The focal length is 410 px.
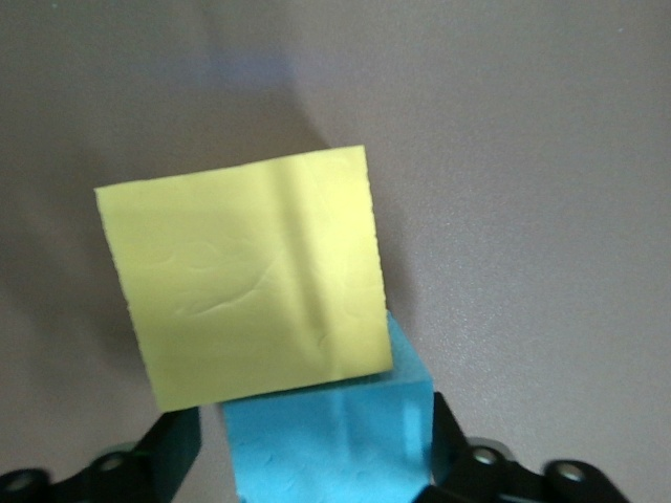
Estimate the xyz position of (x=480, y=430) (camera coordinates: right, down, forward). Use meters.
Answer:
(0.065, 0.081, 0.184)

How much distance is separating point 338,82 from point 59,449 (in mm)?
197

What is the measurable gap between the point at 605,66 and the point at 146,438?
205 millimetres

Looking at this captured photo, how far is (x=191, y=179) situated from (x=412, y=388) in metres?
0.082

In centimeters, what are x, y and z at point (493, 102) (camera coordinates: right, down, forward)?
(5.9, -5.8, 15.4)

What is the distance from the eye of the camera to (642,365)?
180 millimetres

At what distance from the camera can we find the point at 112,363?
17.1 centimetres

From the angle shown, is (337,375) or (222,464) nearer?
(337,375)

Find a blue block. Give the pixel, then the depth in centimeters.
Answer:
[330,441], 11.6 centimeters

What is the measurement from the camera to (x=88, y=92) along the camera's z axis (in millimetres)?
149

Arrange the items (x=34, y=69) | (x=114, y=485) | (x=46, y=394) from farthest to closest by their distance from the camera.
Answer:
(x=46, y=394) > (x=34, y=69) > (x=114, y=485)

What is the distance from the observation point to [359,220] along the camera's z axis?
0.102 m

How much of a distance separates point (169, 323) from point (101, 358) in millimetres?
94

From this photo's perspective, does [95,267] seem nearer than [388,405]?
No

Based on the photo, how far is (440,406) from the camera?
0.445 ft

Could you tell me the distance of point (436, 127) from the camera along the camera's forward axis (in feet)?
0.510

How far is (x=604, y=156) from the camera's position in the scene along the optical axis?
0.160 metres

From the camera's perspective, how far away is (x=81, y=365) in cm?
17.0
